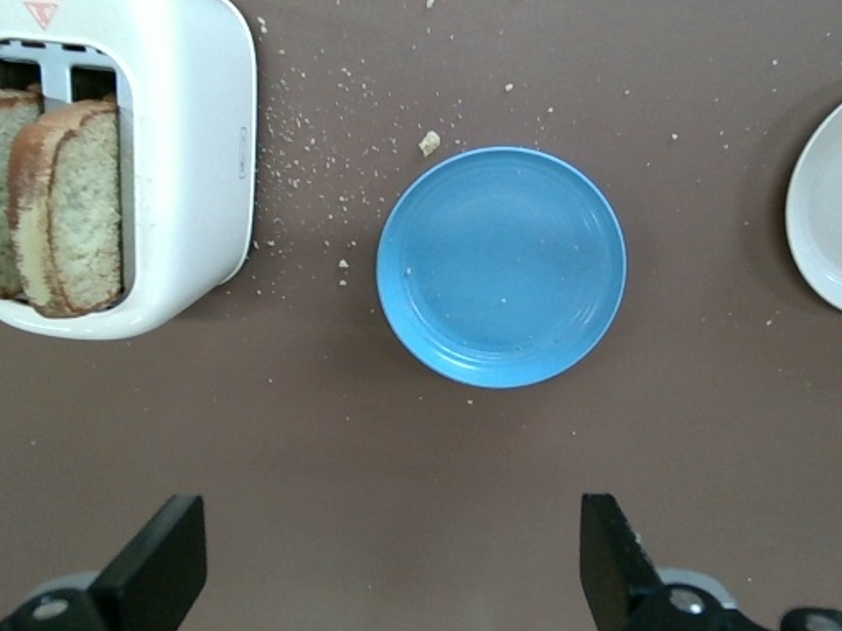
Relative to the gripper, is the blue plate at x=501, y=267 on the left? Reply YES or NO.
NO
What offset, measured in the gripper's frame, separates the fingertips from the white toaster at x=88, y=22? (Unit: centimetres)
Head 17.3 centimeters to the left, 17.6 centimeters up and 18.6 centimeters forward.
how far do I still have to push forward to be even with the blue plate at x=501, y=267
(Unit: centimetres)
Close to 36.5 centimeters.
For the hand to aim right at the blue plate at x=501, y=267, up or down according to its camera?
That's a move up.
